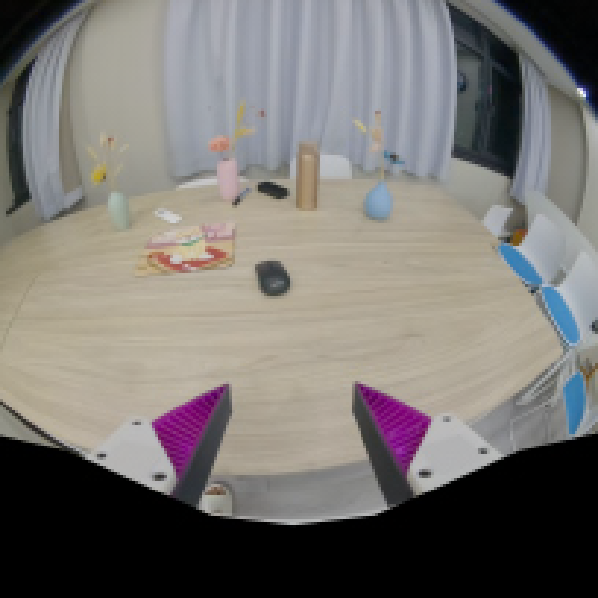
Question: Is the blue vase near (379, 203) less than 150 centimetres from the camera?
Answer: yes

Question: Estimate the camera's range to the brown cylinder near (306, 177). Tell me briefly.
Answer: About 68.5 centimetres.

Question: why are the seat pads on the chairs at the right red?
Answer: they're not red, they're blue

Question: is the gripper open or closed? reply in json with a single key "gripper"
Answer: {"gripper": "open"}

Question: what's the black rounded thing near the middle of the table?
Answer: a computer mouse

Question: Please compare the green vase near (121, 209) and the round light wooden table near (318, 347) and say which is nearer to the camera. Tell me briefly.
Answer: The round light wooden table is nearer the lens.

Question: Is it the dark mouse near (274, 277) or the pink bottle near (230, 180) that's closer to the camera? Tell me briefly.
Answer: The dark mouse sits closer.

